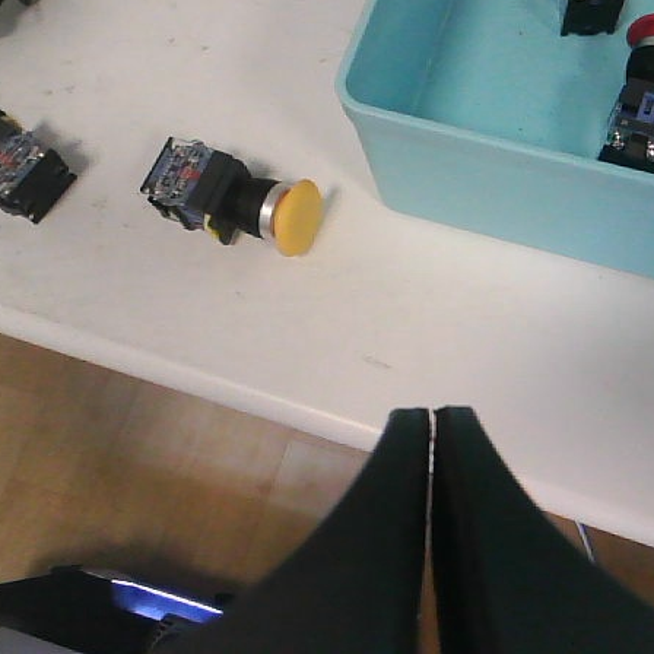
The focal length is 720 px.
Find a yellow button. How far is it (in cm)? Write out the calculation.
Location: (298, 215)
Endpoints: (286, 254), (309, 181)
Size in the image = √((309 - 286)² + (254 - 181)²) = 77 px
Real size ≈ 3.8 cm
Distance = focal length × real size / size in the image = 720 × 3.8 / 77 = 35.5 cm
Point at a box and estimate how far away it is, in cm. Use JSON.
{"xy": [478, 107], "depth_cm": 40.2}
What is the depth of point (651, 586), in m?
1.03
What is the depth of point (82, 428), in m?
1.10
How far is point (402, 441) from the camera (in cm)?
9.9
